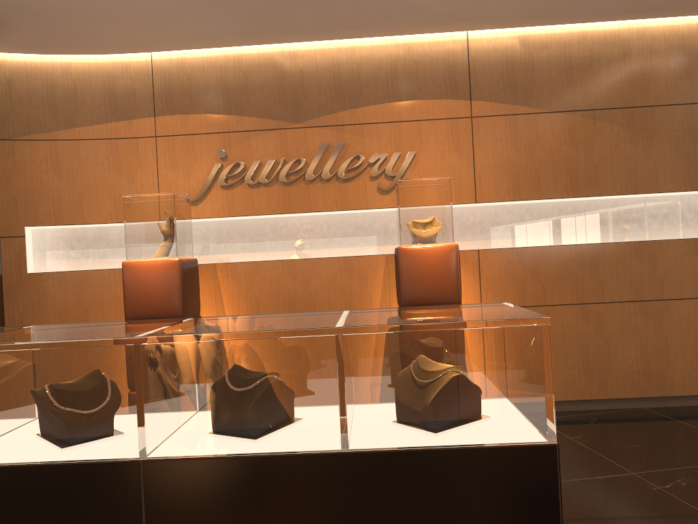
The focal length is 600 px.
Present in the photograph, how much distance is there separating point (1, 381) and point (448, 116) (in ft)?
13.9

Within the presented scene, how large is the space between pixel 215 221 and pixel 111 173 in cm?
101

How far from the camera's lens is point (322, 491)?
5.94 ft

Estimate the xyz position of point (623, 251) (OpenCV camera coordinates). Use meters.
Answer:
(2.36, -0.09, 5.20)

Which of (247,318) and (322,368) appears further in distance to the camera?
(247,318)

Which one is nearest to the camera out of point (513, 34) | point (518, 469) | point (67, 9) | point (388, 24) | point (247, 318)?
point (518, 469)

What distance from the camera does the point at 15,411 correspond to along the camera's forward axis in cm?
185

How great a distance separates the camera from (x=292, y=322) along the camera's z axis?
2.02 meters

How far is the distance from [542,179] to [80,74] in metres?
4.15

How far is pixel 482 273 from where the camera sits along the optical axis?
17.2 ft

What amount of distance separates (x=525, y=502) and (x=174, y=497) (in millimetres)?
1048

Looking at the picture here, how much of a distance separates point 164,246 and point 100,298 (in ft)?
3.90

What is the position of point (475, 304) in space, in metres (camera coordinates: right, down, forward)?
(0.49, 0.16, 2.34)

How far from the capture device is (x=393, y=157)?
17.2ft

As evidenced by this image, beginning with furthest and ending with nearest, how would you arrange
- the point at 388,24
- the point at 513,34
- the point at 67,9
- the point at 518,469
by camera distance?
the point at 513,34
the point at 388,24
the point at 67,9
the point at 518,469

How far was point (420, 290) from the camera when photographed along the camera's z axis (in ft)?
14.6

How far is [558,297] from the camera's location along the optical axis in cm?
523

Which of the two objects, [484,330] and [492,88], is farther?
[492,88]

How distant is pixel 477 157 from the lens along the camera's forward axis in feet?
17.2

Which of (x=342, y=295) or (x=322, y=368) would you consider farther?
(x=342, y=295)

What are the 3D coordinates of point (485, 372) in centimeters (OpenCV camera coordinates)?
(41, 33, 179)

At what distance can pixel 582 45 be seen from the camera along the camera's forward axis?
521 cm

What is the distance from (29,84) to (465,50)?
12.4 feet
